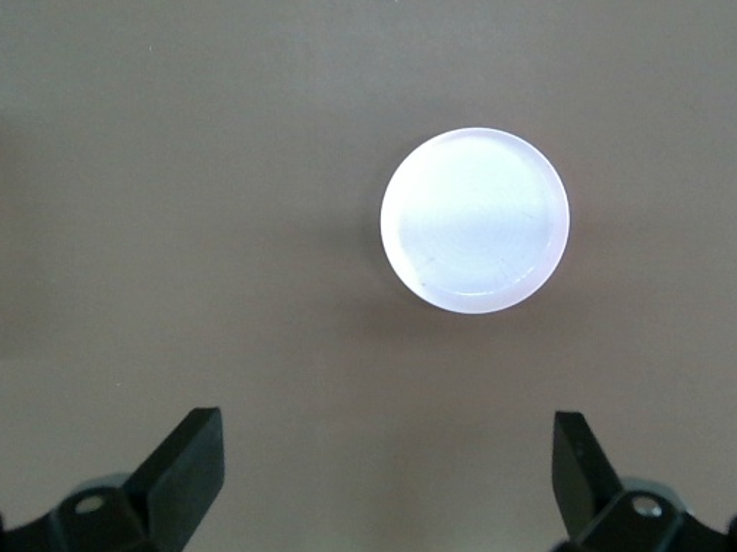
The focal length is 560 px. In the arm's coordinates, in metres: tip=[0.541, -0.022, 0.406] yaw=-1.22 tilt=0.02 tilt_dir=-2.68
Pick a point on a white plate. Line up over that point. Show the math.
White plate: at (474, 204)
Where the gripper would land: (415, 223)
Error right in the image ≈ 0.059 m
Error up in the image ≈ 0.019 m
Image right, in the arm's axes = (cos(yaw), sin(yaw)) = (cos(-1.22), sin(-1.22)) = (0.344, -0.939)
Image up, in the arm's axes = (-sin(yaw), cos(yaw)) = (0.939, 0.344)
Move = error right × image right + error up × image up = 0.059 × (0.344, -0.939) + 0.019 × (0.939, 0.344) = (0.038, -0.049) m
Goal = tip + move = (0.541, -0.022) + (0.038, -0.049) = (0.579, -0.071) m
Distance to move = √(0.038² + (-0.049)²) = 0.062 m
Lined up to begin with (within 0.02 m)? 0.062 ≥ 0.02, so no
